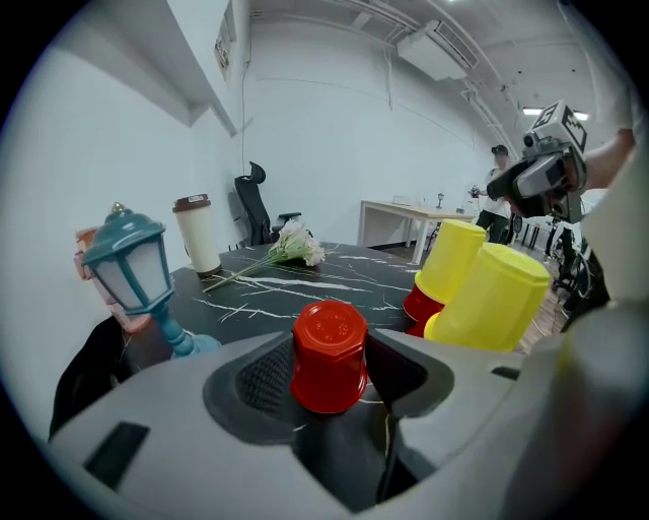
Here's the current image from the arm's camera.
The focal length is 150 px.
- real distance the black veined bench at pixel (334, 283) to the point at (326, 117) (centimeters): 184
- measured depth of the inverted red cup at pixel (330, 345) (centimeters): 10
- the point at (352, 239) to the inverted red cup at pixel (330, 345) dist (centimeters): 200
